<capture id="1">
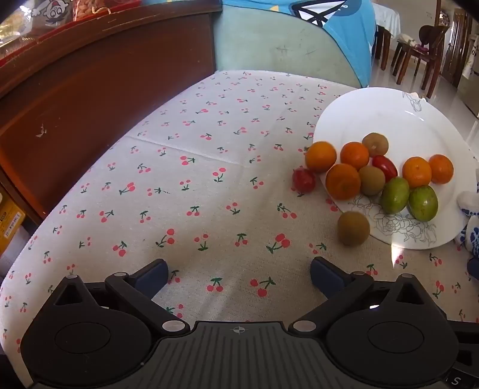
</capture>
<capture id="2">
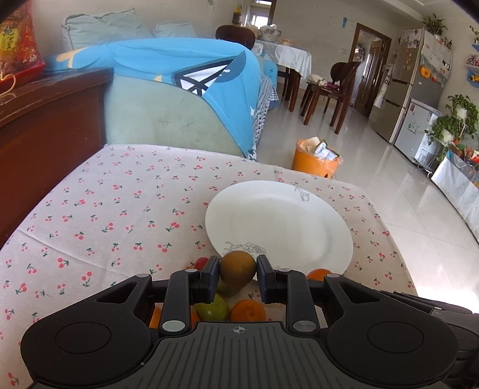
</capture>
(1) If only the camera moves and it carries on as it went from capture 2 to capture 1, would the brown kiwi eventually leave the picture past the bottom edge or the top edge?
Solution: the top edge
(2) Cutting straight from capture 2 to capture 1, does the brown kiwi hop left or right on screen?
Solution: right
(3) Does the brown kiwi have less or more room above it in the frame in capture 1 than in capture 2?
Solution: less
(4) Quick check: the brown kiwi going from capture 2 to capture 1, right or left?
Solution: right
